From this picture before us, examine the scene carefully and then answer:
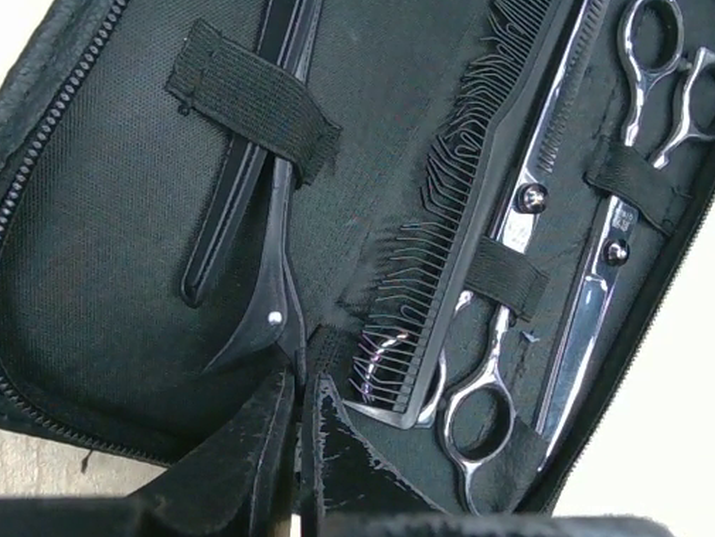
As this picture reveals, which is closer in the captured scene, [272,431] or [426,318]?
[272,431]

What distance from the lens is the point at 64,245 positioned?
5.04 inches

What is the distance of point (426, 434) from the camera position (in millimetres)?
174

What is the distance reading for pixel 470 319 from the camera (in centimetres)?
17.5

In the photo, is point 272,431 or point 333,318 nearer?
point 272,431

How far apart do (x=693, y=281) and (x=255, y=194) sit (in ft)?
0.548

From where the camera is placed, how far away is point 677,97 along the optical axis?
0.198 metres

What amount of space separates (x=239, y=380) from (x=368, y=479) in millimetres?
74

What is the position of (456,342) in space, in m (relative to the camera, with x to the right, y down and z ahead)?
(0.028, 0.021, 0.174)

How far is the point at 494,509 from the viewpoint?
18.7 cm

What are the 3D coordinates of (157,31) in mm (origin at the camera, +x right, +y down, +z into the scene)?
(-44, -52, 132)

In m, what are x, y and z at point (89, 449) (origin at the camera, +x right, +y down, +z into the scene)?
(-0.065, 0.044, 0.143)

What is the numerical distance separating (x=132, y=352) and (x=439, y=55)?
108mm

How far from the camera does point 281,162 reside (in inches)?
5.68

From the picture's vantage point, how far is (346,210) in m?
0.157

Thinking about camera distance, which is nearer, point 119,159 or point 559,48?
point 119,159

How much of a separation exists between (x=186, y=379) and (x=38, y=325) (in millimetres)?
35

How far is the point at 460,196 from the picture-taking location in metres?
0.166

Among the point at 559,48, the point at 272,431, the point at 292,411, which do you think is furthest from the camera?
the point at 559,48

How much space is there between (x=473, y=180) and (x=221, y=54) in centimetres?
7.2

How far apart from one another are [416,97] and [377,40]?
1.8 centimetres

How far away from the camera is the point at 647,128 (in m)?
0.195

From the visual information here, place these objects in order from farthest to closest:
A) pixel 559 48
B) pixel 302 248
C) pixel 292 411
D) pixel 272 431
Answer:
pixel 559 48 > pixel 302 248 > pixel 292 411 > pixel 272 431
